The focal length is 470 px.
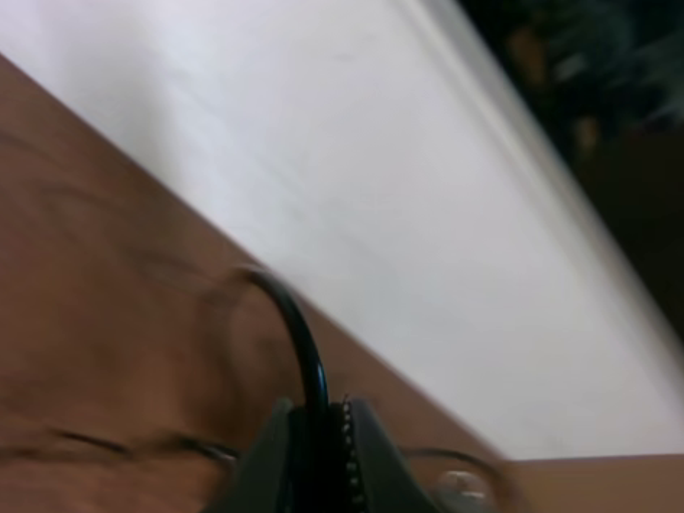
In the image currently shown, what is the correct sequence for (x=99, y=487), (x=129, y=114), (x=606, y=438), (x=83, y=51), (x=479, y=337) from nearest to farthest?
(x=99, y=487) < (x=83, y=51) < (x=129, y=114) < (x=479, y=337) < (x=606, y=438)

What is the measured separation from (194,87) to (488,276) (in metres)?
0.404

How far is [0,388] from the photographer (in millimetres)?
388

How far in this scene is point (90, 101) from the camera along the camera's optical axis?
503 mm

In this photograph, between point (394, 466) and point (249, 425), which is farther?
point (249, 425)

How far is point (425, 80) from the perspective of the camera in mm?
414

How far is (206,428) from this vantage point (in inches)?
20.50

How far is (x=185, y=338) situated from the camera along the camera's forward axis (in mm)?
536

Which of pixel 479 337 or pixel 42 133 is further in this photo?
pixel 479 337

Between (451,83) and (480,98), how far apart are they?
3.0 centimetres

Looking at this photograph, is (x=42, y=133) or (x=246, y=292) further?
(x=246, y=292)

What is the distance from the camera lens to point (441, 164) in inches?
18.81

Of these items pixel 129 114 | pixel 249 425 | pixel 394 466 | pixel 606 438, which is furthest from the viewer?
pixel 606 438

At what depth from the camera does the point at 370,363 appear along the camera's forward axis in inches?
30.62

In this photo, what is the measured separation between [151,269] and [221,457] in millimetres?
229

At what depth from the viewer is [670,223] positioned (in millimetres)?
611

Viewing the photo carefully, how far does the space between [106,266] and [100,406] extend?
14.5 centimetres

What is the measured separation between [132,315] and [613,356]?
0.635 metres

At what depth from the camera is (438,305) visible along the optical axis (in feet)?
2.160

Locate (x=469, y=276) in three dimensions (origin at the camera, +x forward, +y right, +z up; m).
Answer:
(0.601, 0.160, -0.026)

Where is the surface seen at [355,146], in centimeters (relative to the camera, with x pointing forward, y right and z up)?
(48.2, 1.3, 11.2)

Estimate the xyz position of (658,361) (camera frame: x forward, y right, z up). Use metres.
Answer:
(0.665, 0.439, -0.147)

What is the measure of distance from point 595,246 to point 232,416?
46.3cm
